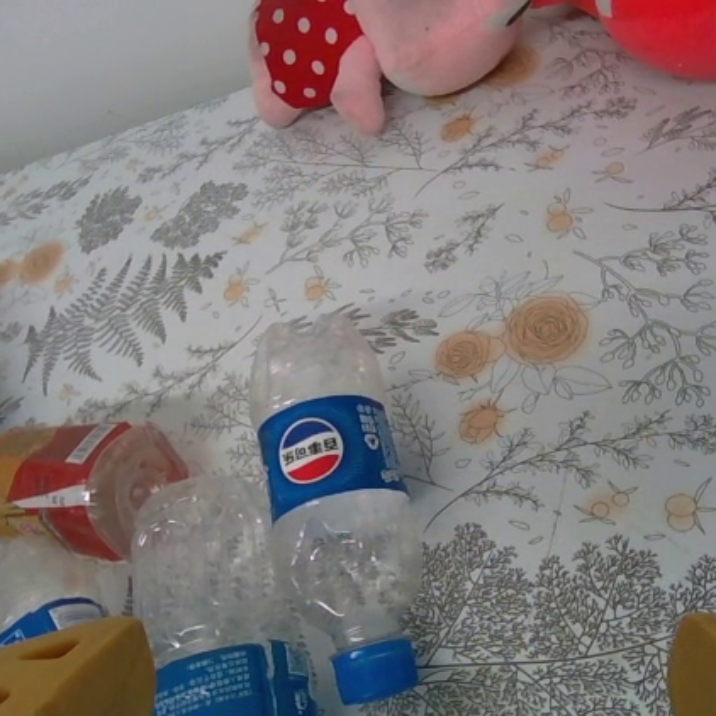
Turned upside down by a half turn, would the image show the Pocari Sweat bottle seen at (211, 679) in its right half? yes
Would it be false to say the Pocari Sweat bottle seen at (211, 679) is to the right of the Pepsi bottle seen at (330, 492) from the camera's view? yes
